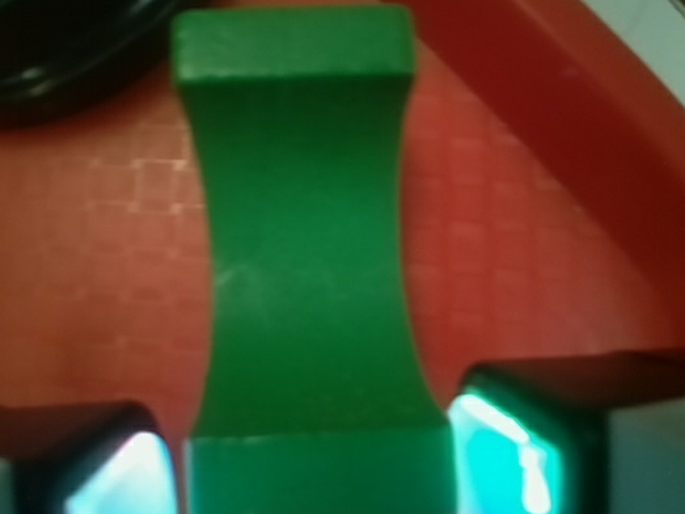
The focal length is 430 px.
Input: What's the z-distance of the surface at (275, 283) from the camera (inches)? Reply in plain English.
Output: In camera coordinates, the surface at (275, 283) has a depth of 2.5 in.
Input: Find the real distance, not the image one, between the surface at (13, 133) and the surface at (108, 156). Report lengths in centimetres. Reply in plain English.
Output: As the crow flies, the surface at (13, 133) to the surface at (108, 156) is 2.0 cm.
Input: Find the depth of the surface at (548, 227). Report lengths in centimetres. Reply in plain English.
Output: In camera coordinates, the surface at (548, 227) has a depth of 8.3 cm.
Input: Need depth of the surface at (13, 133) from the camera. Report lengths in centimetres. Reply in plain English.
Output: Looking through the camera, the surface at (13, 133) is about 7.7 cm away.
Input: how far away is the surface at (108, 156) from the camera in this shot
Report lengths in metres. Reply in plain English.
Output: Along the camera's viewing axis, the surface at (108, 156) is 0.078 m out.
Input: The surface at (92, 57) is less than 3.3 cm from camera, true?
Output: no
